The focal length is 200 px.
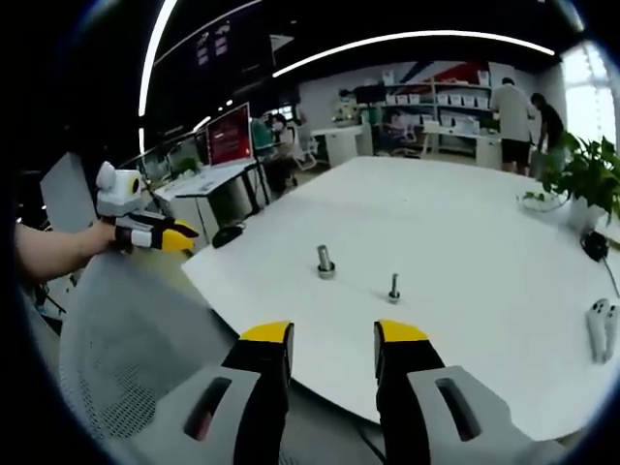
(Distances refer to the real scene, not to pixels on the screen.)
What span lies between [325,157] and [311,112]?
93.33 inches

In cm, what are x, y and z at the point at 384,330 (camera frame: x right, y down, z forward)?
(3.0, 4.9, 9.2)

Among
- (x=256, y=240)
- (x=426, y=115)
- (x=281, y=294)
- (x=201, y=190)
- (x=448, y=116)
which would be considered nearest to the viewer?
(x=281, y=294)

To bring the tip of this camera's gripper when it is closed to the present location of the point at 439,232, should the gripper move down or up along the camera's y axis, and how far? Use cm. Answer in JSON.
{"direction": "up", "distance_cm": 5.7}

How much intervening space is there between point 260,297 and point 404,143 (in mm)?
4570

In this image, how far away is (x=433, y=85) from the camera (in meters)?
3.400

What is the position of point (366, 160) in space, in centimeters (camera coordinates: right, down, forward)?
(24.5, -43.0, 115.3)

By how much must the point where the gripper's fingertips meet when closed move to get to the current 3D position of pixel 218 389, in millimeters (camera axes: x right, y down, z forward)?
(-48, -1, -80)

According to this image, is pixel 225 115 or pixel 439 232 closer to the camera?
pixel 439 232

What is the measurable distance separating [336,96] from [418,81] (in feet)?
7.347

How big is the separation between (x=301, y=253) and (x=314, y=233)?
82 mm

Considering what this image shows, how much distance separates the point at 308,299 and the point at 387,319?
145 millimetres

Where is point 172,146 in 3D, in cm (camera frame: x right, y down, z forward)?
(-402.0, -226.4, 395.0)

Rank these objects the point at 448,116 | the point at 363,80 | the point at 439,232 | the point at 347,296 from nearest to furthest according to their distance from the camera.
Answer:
1. the point at 347,296
2. the point at 439,232
3. the point at 448,116
4. the point at 363,80

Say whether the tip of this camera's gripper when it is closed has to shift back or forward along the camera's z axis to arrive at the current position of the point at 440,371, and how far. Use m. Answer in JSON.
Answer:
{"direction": "back", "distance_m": 0.074}

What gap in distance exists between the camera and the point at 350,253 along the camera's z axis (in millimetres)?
451

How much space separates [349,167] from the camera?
3.490 feet

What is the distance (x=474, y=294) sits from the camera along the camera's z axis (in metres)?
0.281

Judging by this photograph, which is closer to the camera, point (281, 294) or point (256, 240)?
point (281, 294)

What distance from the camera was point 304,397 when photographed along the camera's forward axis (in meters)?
0.203

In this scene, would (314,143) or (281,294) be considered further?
(314,143)

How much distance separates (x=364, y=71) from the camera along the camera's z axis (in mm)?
4091

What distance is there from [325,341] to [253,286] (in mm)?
208

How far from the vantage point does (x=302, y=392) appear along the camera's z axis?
210 millimetres

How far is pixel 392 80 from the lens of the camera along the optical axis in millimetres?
3994

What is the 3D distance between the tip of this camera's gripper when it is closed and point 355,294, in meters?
0.229

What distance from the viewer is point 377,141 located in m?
3.994
